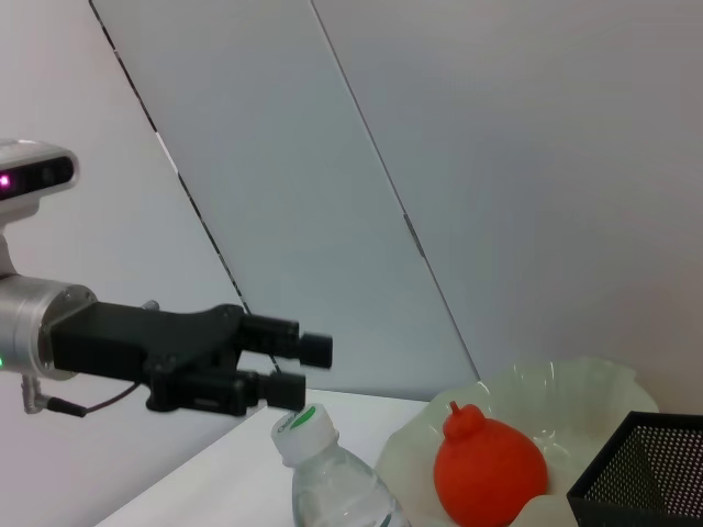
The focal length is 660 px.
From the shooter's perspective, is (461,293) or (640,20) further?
(461,293)

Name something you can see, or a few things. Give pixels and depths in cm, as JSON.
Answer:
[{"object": "bottle", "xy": [328, 483], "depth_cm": 34.9}]

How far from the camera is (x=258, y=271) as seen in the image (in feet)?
3.00

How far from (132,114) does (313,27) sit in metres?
0.40

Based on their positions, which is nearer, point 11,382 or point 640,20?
point 640,20

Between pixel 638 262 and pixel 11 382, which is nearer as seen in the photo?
pixel 638 262

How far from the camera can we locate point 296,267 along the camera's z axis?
83.7 centimetres

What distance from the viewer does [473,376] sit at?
0.68 m

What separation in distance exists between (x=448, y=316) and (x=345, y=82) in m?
0.25

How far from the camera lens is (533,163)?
0.51 metres

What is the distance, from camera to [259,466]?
777 millimetres

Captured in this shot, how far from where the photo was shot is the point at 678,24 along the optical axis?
0.40 metres

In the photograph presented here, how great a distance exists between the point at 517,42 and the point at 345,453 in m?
0.31

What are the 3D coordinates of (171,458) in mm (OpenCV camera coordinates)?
(-254, 263, 910)

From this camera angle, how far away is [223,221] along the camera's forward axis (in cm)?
92.4

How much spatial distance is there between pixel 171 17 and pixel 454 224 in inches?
17.54

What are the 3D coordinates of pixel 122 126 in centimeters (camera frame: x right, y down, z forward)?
(-32.3, -18.9, 91.5)

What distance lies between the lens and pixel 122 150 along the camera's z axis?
91.2 centimetres
